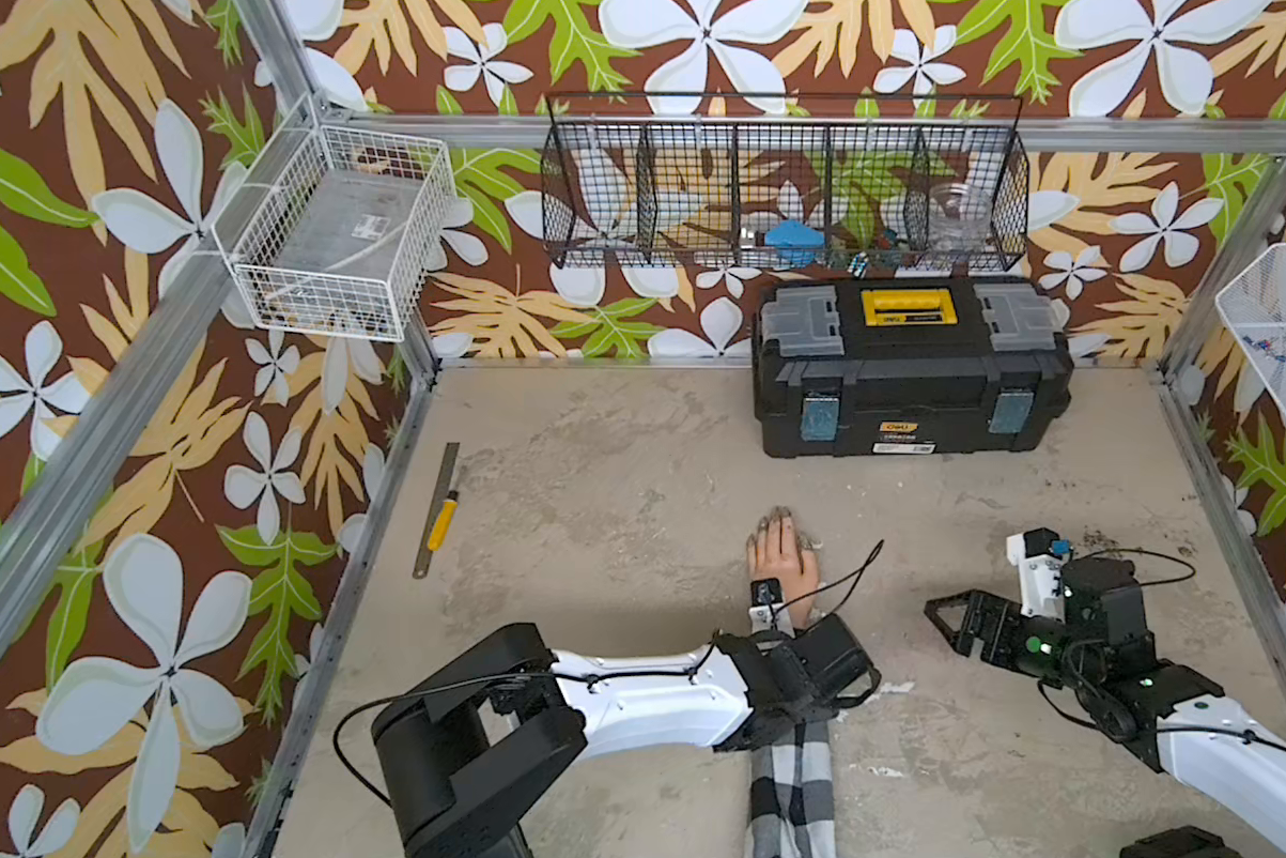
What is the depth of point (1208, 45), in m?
0.892
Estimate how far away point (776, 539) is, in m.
1.000
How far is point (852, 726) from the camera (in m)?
0.879
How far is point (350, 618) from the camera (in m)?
0.993
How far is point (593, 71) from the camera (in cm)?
90.7
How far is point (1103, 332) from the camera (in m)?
1.231
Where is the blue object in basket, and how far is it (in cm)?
(790, 238), 96.2 cm
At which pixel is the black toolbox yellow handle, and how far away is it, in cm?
(922, 364), 99.0 cm
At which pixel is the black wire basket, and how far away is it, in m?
(856, 182), 0.995 m
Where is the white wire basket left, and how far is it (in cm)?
(334, 231), 86.8 cm
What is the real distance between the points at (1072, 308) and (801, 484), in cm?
50.6
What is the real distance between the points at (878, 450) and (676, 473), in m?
0.285
